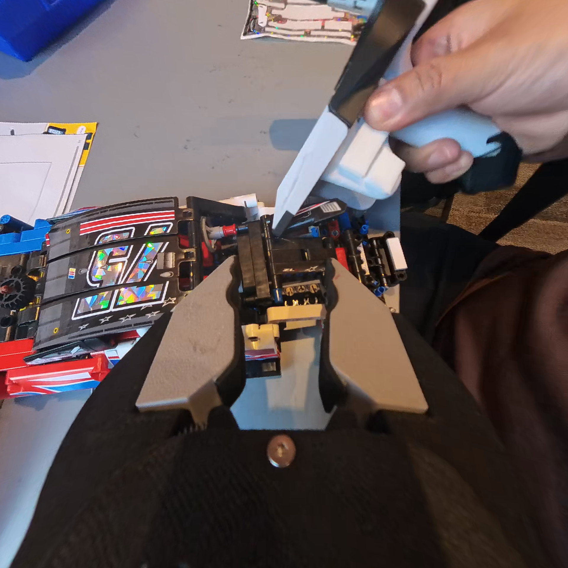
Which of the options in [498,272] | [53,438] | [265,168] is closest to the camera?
[53,438]

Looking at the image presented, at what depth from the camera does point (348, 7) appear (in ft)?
0.51

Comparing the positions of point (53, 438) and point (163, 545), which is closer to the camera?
point (163, 545)

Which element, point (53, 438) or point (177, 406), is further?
point (53, 438)

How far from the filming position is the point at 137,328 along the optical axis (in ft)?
0.38

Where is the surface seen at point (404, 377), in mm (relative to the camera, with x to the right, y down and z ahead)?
(35, 27, 69)

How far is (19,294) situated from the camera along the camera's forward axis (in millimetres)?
139

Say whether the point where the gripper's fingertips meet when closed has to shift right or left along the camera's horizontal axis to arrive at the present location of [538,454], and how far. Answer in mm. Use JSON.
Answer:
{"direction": "right", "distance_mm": 153}

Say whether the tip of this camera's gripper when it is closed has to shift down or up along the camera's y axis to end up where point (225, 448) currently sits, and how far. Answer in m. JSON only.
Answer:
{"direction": "down", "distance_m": 0.050}

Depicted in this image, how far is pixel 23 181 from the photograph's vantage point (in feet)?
0.75

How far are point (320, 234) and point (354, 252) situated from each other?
0.03 metres

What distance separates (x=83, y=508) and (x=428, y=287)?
31.7cm

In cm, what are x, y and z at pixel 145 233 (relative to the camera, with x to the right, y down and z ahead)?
(-7.5, -2.7, 12.9)

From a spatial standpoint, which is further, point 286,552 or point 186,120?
point 186,120

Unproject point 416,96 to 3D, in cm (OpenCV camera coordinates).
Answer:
(6.4, -8.9, 11.4)

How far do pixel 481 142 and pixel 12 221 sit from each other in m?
0.30

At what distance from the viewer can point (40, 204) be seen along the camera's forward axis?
0.22m

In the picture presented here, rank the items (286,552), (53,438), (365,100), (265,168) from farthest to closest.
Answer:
(265,168)
(53,438)
(365,100)
(286,552)

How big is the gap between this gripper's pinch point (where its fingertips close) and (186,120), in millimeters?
209

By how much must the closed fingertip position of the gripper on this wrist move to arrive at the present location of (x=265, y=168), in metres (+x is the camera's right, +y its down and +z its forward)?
(-0.017, -0.096, 0.076)

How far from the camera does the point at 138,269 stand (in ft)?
0.40

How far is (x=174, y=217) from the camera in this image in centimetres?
13.4

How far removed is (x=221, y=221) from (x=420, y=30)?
179 millimetres

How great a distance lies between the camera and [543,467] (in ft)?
0.46

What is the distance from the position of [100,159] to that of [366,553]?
323 mm

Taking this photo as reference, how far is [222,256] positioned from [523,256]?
0.35 m

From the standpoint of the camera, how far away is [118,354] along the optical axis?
133 mm
